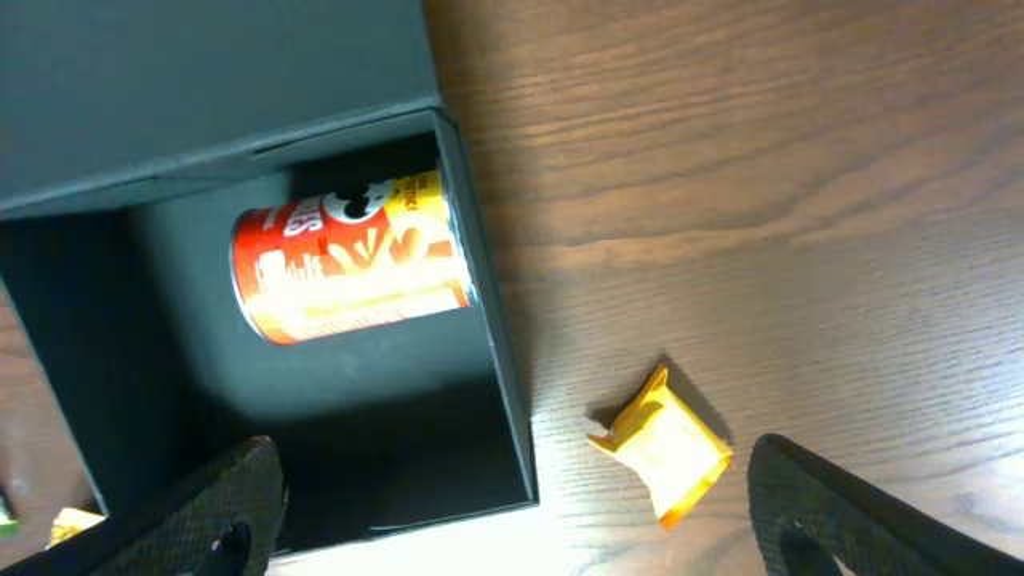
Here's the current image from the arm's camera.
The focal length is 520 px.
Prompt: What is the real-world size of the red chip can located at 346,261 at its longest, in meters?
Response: 0.098 meters

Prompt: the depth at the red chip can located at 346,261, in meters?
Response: 0.222 meters

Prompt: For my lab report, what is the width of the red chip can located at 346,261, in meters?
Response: 0.062 meters

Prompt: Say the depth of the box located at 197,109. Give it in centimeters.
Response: 21.0 centimeters

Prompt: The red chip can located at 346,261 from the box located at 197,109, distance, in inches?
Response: 3.3 inches

